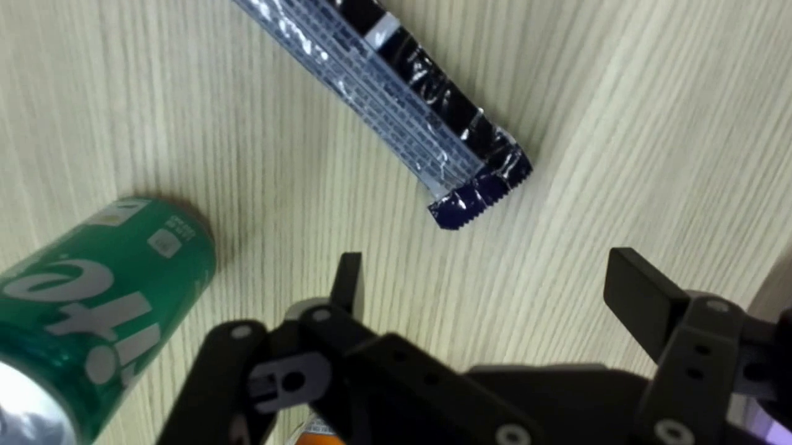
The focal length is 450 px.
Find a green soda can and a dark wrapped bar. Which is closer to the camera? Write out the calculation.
Green soda can: at (112, 303), depth ≈ 14.4 cm
Dark wrapped bar: at (383, 87), depth ≈ 16.5 cm
Comparison: 14.4 < 16.5
Answer: green soda can
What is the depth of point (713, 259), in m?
0.222
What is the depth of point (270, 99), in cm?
18.8
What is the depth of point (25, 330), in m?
0.120
